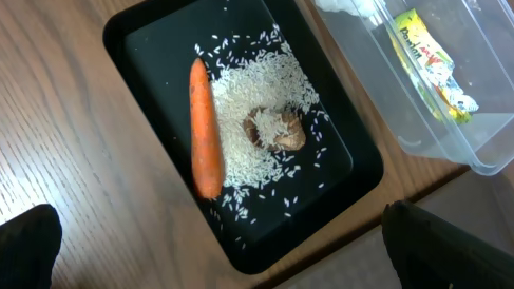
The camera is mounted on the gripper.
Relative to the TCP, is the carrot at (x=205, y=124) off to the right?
nope
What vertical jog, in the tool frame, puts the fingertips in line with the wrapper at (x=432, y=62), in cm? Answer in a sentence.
The TCP, moving up or down in the tool frame to center on the wrapper at (x=432, y=62), needs to go 7 cm down.
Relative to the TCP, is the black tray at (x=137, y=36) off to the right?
nope
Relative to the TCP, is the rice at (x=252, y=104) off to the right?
yep
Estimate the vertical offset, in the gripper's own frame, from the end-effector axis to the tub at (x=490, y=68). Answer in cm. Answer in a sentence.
The TCP, moving up or down in the gripper's own frame to center on the tub at (x=490, y=68), needs to go 6 cm down.
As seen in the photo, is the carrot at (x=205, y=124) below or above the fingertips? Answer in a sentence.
In the photo, the carrot at (x=205, y=124) is above the fingertips.
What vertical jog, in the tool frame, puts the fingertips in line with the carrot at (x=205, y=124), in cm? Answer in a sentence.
The TCP, moving up or down in the gripper's own frame to center on the carrot at (x=205, y=124), needs to go 10 cm down.
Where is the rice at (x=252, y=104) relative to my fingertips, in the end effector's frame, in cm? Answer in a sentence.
The TCP reaches the rice at (x=252, y=104) after a tool-frame translation of 3 cm right, 9 cm down and 25 cm forward.
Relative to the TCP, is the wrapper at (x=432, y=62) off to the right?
yep
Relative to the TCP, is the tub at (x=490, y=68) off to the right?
yep
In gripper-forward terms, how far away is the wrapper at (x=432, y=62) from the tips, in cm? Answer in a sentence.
The axial distance from the jaws to the wrapper at (x=432, y=62) is 31 cm.
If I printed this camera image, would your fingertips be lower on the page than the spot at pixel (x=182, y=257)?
Nope.
